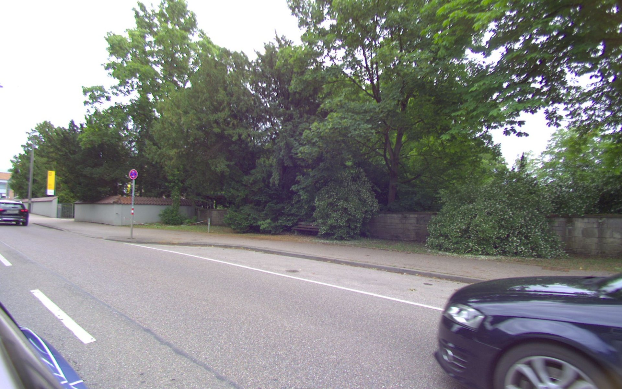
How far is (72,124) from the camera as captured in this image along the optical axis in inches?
946

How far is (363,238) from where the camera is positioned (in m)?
15.6

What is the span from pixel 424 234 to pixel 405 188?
2340 mm

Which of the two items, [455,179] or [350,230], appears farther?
[455,179]

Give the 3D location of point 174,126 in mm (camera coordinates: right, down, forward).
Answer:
(-6468, -3208, 15921)

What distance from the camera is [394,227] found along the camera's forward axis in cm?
1509

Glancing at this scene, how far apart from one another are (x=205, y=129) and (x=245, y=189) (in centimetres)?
366

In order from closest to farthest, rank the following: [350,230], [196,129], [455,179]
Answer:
[350,230] < [196,129] < [455,179]

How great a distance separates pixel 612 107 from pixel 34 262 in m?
19.9

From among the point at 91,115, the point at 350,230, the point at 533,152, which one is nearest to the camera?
the point at 350,230

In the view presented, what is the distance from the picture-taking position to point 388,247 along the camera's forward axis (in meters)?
12.1

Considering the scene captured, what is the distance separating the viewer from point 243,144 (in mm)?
18824

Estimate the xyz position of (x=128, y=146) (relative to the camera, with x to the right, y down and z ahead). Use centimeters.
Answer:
(-1566, -405, 2849)

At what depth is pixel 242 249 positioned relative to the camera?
39.3 ft

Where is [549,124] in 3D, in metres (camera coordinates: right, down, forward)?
(8.23, -2.25, 10.92)

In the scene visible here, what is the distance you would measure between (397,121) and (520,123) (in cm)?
407

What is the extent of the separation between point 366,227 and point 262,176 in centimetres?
583

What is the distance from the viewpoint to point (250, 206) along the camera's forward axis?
17.3 meters

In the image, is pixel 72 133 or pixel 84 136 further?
pixel 72 133

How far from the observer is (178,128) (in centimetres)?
1491

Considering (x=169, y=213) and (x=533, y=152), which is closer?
(x=169, y=213)

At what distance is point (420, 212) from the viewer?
14657 millimetres

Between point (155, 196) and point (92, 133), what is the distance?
6215 mm
